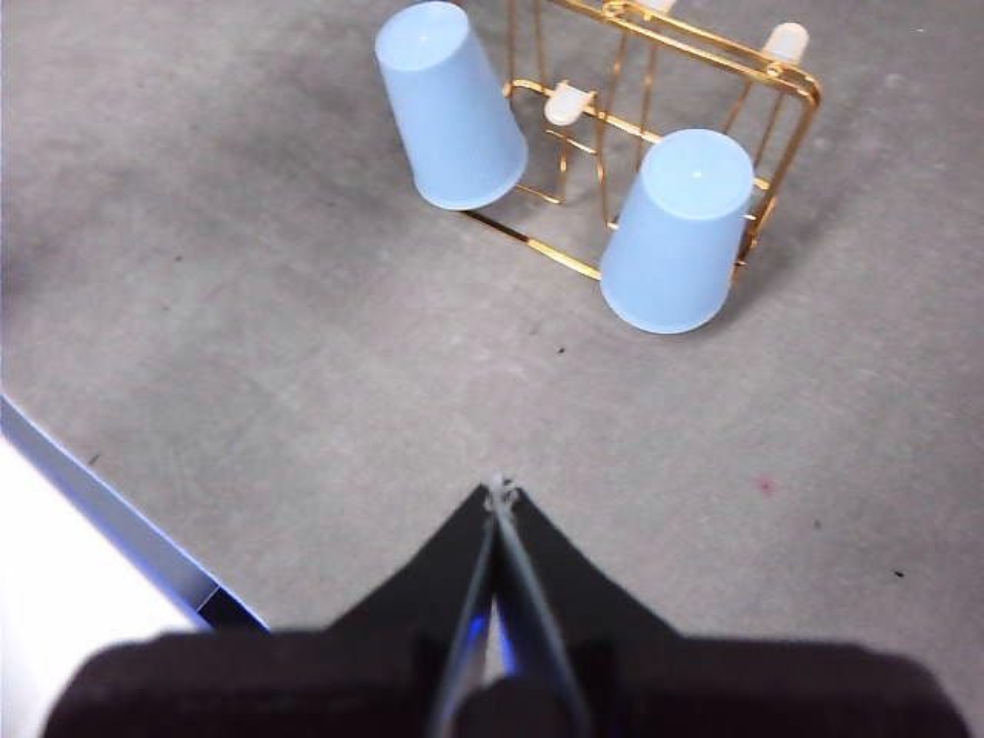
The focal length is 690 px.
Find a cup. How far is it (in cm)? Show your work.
Pixel: (458, 131)
Edge pixels: (398, 127), (499, 82)
Size in the image = √((499 − 398)² + (127 − 82)²) = 111 px
Physical size ≈ 6.7 cm
Distance = focal length × physical size ÷ size in the image = 690 × 6.7 ÷ 111 = 41.6 cm
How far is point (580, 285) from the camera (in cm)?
49.9
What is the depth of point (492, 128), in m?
0.430
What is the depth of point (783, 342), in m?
0.474
